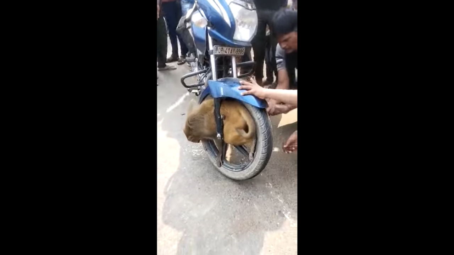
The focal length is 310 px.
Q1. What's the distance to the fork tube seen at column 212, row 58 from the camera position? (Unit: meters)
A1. The depth is 1.926 meters.

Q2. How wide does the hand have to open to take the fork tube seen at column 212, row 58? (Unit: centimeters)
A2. roughly 2.6 centimeters

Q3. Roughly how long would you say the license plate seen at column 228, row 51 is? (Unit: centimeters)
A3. Approximately 18.8 centimeters.

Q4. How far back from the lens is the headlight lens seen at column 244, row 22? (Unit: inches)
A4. About 71.6 inches.

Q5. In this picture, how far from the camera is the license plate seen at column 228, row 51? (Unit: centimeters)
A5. Maybe 189.7 centimeters.

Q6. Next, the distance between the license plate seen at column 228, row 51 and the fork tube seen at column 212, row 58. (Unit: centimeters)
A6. Just about 11.2 centimeters.

